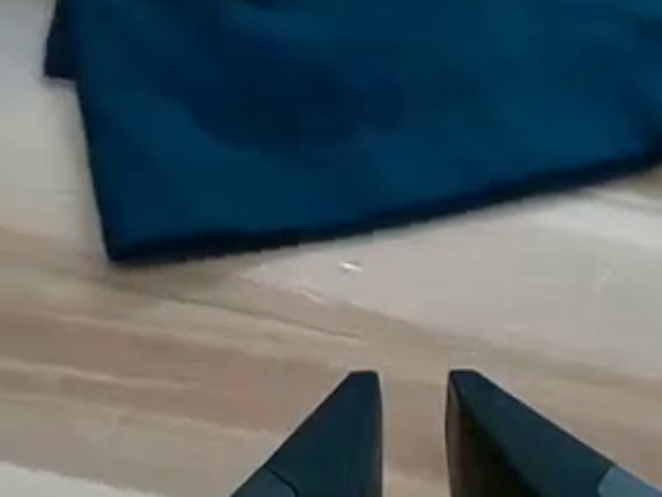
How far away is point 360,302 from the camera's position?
0.601 ft

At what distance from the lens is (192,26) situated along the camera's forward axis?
0.217 metres

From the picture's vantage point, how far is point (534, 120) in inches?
8.50

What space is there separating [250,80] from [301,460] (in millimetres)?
153

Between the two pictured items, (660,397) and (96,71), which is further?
(96,71)

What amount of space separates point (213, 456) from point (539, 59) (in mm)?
151

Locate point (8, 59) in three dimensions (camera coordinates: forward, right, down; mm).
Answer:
(214, -90, -53)

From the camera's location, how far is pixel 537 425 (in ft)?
0.274

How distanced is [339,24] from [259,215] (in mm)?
70

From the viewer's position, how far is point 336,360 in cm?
17.4

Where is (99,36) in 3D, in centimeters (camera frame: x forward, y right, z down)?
(21.1, -6.4, -5.8)

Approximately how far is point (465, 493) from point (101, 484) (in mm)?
92

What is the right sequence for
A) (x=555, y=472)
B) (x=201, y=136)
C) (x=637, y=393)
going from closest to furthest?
(x=555, y=472)
(x=637, y=393)
(x=201, y=136)

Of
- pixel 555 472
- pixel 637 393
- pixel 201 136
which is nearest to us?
pixel 555 472

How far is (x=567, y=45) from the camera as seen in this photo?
0.234 metres

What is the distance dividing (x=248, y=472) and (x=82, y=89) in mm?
110

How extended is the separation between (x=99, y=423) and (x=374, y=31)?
13.5 centimetres

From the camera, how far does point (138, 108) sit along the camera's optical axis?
0.201m

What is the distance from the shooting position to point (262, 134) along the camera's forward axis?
205mm

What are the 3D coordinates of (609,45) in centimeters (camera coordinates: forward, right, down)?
(23.5, 8.7, -6.3)

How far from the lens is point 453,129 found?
0.211m

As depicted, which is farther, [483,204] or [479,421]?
[483,204]

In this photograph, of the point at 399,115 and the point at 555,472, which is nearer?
the point at 555,472
